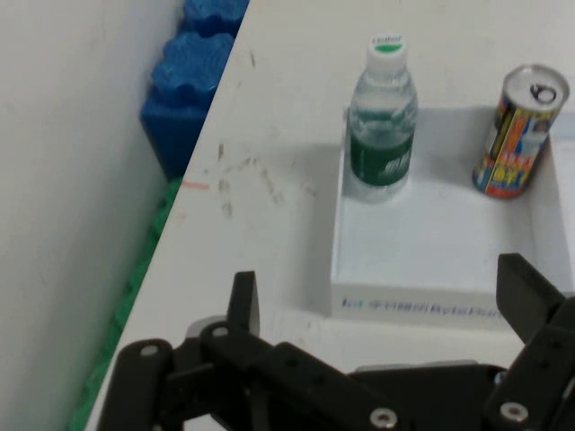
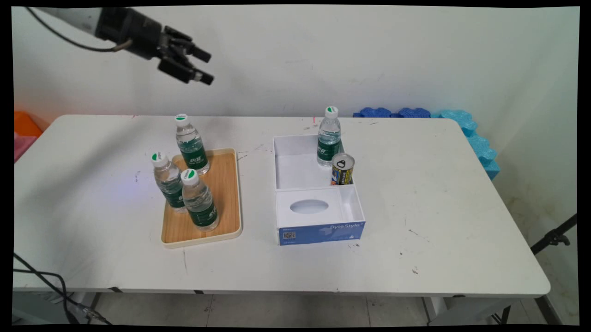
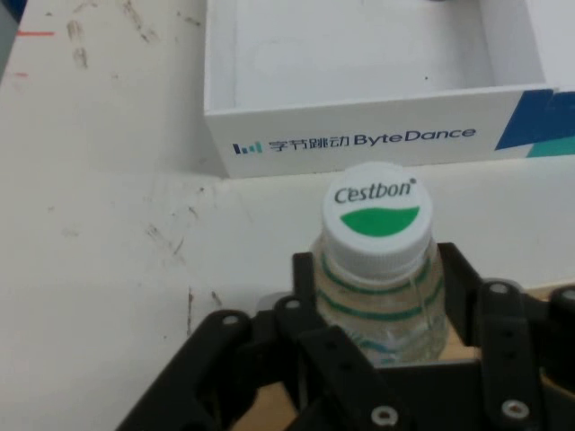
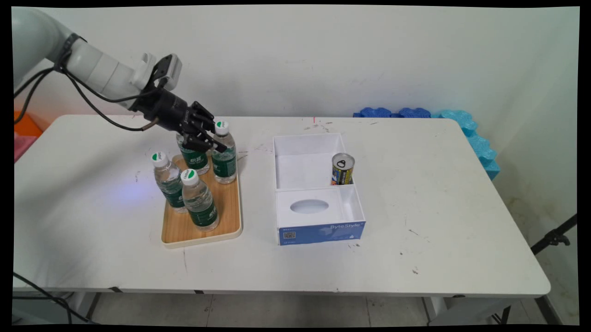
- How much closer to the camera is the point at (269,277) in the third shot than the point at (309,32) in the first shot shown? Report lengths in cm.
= 39.4
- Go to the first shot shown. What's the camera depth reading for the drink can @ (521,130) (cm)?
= 47.4
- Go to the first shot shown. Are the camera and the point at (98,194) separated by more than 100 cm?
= no
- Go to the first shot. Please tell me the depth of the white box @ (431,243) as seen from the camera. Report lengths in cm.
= 53.8
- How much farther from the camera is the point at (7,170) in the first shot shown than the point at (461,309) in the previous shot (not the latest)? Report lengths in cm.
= 39.9
